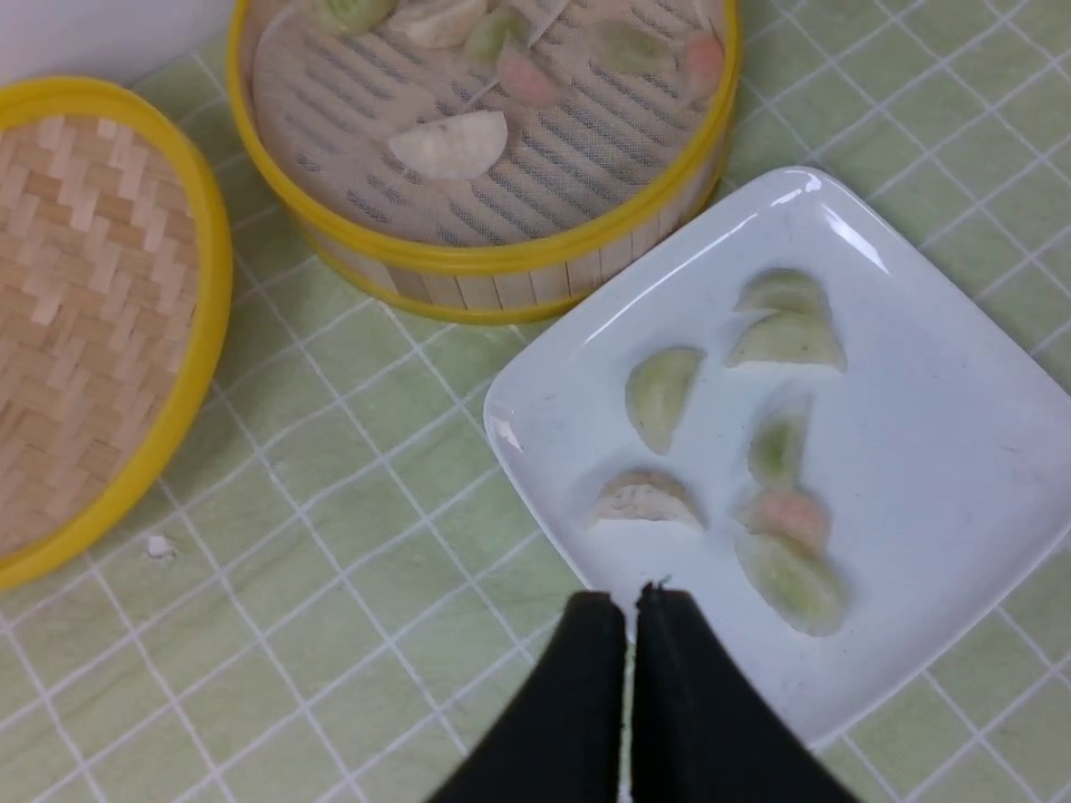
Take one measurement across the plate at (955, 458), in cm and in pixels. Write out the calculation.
Physical span ≈ 23.5 cm
Opposite edges: (620, 275), (963, 632)
Span in pixels = √((963 - 620)² + (632 - 275)²) = 495 px
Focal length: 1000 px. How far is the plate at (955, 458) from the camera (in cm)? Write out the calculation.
Depth = focal length · physical span / span in pixels = 1000 · 23.5 / 495 = 47.5 cm
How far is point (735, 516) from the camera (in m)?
0.484
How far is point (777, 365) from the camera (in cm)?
50.9
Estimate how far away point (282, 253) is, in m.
0.539
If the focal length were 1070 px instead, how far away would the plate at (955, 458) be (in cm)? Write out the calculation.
Depth = focal length · physical span / span in pixels = 1070 · 23.5 / 495 = 50.8 cm
